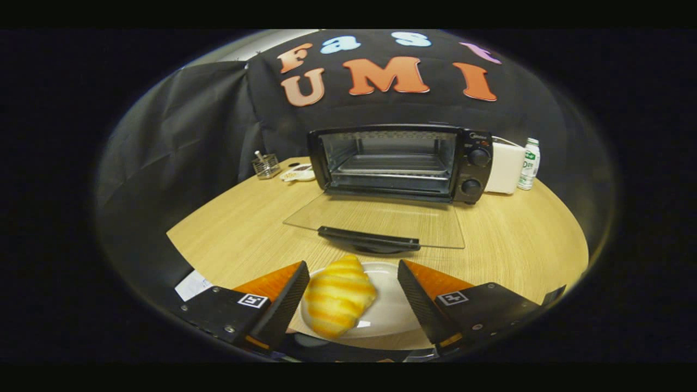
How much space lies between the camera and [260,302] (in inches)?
2.42

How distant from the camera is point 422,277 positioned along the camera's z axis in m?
0.099

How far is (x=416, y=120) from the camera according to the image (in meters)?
0.558

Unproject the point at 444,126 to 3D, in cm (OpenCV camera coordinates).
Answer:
(17.9, -15.3, 19.5)

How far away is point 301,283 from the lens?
119 millimetres

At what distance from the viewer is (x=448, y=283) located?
0.082 metres

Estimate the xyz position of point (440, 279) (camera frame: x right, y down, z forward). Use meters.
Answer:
(0.077, 0.062, 0.091)

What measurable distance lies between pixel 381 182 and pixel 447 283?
0.900ft

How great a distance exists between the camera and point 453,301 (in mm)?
56

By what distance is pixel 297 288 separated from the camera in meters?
0.106

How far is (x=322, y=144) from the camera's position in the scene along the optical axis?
296mm

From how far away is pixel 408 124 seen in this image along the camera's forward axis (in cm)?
22.4

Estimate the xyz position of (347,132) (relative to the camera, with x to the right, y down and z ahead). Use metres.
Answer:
(-0.006, -0.151, 0.263)
